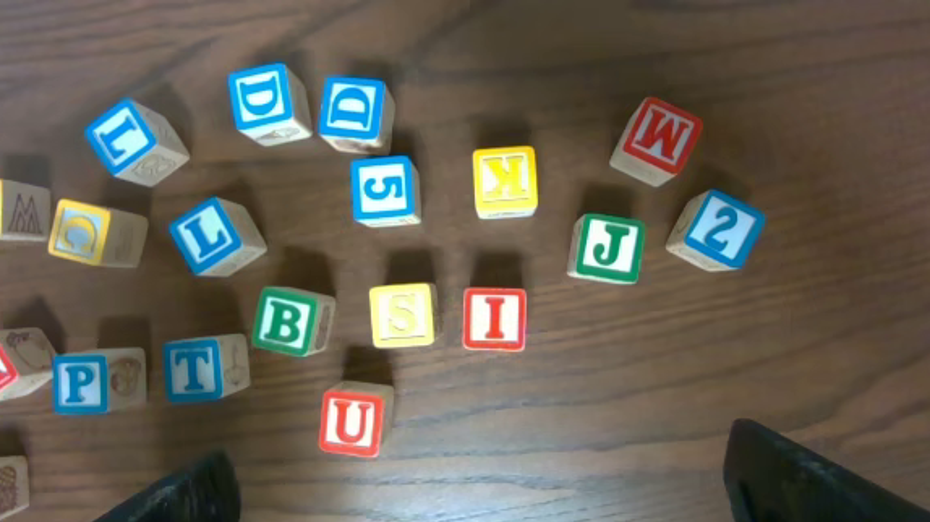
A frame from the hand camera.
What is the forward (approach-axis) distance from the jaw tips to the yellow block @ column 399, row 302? The gripper's remaining advance to be level with the yellow block @ column 399, row 302 is 16.0cm.
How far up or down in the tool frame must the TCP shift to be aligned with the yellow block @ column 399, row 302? The TCP, moving up or down in the gripper frame to center on the yellow block @ column 399, row 302, needs to go 4.2cm down.
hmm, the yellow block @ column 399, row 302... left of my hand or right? For alignment with the yellow block @ column 399, row 302, the direction of travel is left.
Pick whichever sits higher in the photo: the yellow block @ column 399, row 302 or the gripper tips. In the photo, the yellow block @ column 399, row 302 appears higher than the gripper tips.
